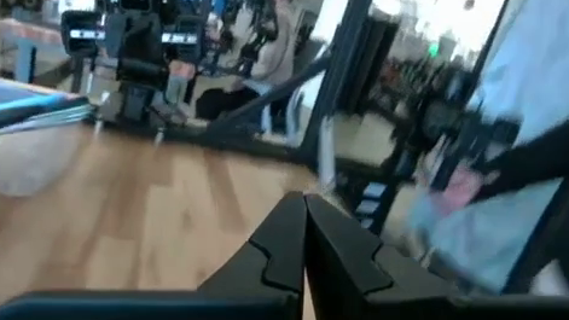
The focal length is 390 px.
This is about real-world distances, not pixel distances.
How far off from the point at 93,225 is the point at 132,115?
334 millimetres

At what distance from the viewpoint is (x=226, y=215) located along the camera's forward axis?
487mm

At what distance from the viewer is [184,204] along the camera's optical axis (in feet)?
1.56

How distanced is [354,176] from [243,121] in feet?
0.93

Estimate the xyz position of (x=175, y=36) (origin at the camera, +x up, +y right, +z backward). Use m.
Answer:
(0.179, -0.159, -0.558)

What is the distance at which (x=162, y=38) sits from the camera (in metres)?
0.55

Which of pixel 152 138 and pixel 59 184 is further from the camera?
pixel 152 138

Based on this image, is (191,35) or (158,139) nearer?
(191,35)

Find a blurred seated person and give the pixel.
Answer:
(283,18)

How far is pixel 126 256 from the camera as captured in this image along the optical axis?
1.165 feet

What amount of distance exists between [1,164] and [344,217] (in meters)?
0.47

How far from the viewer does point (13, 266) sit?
30.0cm

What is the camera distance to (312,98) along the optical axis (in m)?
0.81

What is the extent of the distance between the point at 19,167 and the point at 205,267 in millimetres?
246

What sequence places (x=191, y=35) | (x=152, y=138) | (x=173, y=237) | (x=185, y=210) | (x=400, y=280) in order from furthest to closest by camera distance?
(x=152, y=138), (x=191, y=35), (x=185, y=210), (x=173, y=237), (x=400, y=280)

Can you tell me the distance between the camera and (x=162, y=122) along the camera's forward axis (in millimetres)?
702

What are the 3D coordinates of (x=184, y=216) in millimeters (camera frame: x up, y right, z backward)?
(-66, -116, -450)

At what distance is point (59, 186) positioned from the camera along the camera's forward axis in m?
0.42
